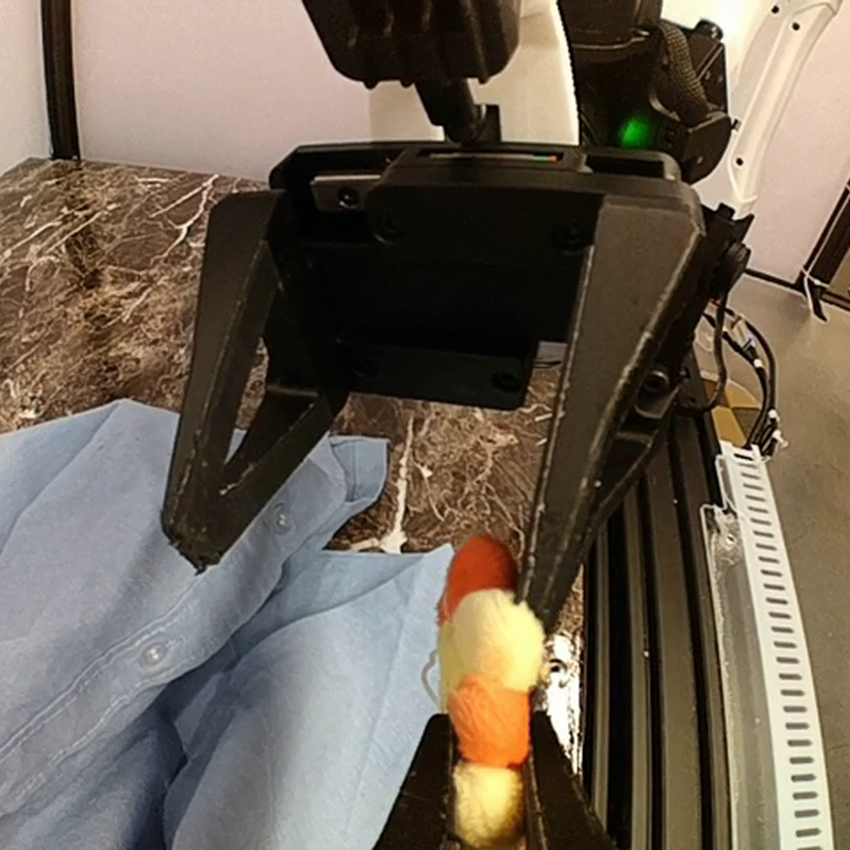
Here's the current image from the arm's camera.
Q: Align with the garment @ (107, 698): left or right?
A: For the garment @ (107, 698), it's left.
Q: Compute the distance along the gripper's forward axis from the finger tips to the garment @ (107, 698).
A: 4.8 centimeters or so.
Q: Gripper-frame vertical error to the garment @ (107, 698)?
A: You'd move 6.2 centimeters down.
